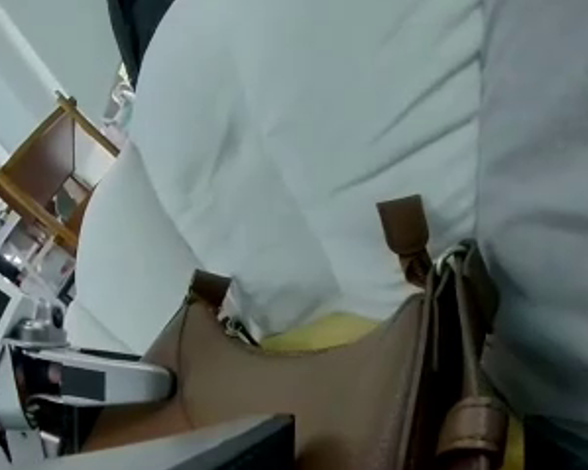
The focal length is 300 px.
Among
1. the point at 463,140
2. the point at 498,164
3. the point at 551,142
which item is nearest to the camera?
the point at 551,142

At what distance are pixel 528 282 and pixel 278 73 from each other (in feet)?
0.613

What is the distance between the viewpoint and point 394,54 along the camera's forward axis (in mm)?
122

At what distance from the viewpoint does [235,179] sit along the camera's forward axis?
0.266 m

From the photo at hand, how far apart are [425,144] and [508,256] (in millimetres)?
67

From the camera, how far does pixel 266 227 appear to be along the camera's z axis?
0.867 feet

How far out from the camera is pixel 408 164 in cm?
14.0

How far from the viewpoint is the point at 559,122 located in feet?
0.199

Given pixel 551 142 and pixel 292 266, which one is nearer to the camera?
pixel 551 142

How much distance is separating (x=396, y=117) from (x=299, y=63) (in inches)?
2.88

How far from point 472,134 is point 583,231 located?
0.075 meters

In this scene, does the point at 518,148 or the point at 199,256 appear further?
the point at 199,256

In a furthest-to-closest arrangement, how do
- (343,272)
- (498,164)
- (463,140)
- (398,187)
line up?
(343,272) → (398,187) → (463,140) → (498,164)

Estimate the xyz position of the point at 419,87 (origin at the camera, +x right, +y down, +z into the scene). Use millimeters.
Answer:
(52, -68, 120)

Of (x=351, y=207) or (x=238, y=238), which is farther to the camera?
(x=238, y=238)

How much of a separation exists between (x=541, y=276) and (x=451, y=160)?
7.3 cm

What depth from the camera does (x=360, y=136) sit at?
0.154 m

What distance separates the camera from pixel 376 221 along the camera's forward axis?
172mm

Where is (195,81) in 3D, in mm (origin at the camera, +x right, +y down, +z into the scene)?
(-93, -135, 268)

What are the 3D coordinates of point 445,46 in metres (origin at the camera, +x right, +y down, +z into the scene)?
(0.057, -0.083, 0.105)

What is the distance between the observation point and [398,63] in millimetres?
122

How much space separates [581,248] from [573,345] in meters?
0.033

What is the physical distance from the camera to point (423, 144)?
131 mm
